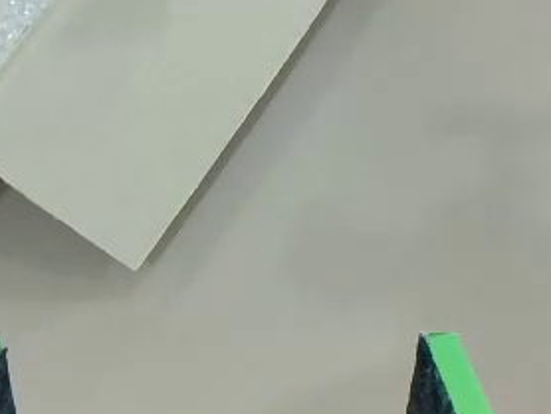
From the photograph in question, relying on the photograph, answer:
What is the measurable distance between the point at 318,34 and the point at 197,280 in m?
0.171

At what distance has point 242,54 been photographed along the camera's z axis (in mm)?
388

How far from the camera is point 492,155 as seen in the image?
45.9 cm

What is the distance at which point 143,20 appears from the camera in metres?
0.350

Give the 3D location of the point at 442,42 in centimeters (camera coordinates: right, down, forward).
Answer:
(11.2, -10.9, 46.1)

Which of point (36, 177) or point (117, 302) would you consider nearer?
point (36, 177)

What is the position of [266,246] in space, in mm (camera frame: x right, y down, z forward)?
(-5, 24, 426)

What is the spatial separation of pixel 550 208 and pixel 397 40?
153mm

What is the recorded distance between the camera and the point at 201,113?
1.247 ft

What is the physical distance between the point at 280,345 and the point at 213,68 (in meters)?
0.166

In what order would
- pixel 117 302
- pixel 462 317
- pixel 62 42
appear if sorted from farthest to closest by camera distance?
pixel 462 317 → pixel 117 302 → pixel 62 42

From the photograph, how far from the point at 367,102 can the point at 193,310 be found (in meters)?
0.168

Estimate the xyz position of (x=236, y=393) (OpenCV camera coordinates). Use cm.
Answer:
(-2.2, 11.0, 41.4)

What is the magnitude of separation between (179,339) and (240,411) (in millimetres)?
56

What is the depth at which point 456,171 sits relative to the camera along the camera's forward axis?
0.453 meters

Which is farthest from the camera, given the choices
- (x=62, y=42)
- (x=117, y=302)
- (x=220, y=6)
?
(x=117, y=302)

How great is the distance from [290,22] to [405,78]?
0.307 ft

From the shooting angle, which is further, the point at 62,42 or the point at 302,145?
the point at 302,145

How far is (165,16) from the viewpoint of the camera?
35.7 centimetres

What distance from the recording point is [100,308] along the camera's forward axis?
0.405m

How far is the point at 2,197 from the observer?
15.77 inches

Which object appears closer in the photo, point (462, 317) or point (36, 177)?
point (36, 177)

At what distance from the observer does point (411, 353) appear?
0.429m
